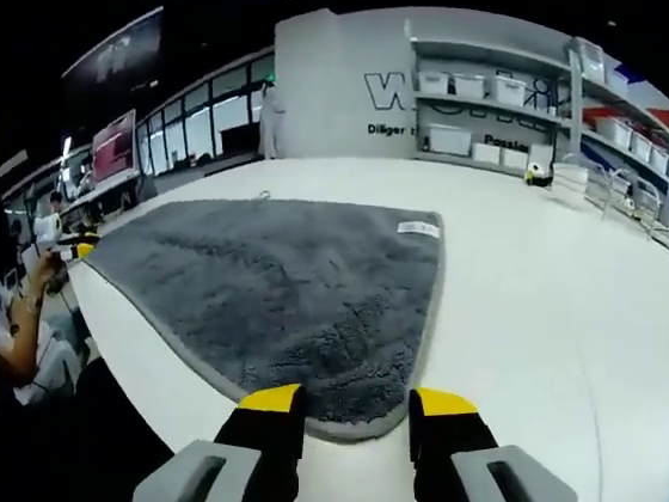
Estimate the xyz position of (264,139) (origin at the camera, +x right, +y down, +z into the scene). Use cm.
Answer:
(-81.8, -130.5, 265.7)

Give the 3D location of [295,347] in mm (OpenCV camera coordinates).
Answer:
(-24, 58, 146)

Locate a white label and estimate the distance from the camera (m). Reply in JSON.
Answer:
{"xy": [417, 228], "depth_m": 0.298}

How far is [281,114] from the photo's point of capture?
8.990ft

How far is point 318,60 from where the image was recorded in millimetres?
2375

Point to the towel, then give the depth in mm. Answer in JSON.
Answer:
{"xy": [265, 287], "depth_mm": 207}

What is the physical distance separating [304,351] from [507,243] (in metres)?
0.287

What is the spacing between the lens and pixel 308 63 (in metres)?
2.419

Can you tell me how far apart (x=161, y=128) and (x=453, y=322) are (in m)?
6.939

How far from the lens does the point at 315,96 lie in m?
2.607

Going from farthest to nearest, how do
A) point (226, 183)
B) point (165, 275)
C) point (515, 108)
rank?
1. point (515, 108)
2. point (226, 183)
3. point (165, 275)

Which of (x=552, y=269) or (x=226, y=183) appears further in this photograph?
(x=226, y=183)

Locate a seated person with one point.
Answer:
(7, 336)

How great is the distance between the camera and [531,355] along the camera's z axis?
12.2cm

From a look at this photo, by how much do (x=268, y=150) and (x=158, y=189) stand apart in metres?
1.567

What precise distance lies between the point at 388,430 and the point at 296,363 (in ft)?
0.212

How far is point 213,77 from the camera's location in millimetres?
3523

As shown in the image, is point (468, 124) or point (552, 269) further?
point (468, 124)

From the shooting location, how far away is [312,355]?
0.139 meters

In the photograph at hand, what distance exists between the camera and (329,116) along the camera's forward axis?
8.842 feet
